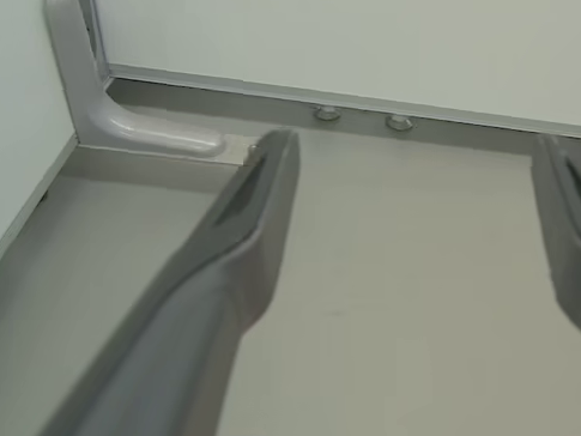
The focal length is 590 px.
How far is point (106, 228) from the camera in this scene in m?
0.631

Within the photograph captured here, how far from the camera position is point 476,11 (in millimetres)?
623

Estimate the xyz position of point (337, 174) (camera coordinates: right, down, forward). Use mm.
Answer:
(56, -51, 700)

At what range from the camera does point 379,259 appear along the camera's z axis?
61.6 cm

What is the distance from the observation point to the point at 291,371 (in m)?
0.542

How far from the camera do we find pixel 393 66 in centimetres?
69.6

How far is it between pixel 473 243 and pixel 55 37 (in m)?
0.466

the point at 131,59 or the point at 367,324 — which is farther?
the point at 131,59

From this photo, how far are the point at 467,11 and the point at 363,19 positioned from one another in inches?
4.77

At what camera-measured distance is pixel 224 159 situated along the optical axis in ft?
2.080

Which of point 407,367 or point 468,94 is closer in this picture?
point 407,367

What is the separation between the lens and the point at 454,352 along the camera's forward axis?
1.799ft

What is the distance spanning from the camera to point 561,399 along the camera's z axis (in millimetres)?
523

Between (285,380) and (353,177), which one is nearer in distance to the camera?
(285,380)

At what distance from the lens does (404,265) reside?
2.004ft

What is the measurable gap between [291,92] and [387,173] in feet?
0.524

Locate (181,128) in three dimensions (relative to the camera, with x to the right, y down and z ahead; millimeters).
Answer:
(-110, -93, 629)

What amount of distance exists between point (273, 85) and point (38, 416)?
0.423 m

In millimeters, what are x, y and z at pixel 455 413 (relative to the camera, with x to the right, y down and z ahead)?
(142, 167, 517)

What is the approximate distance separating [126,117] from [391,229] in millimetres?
298

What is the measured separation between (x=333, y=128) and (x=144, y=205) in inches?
9.75
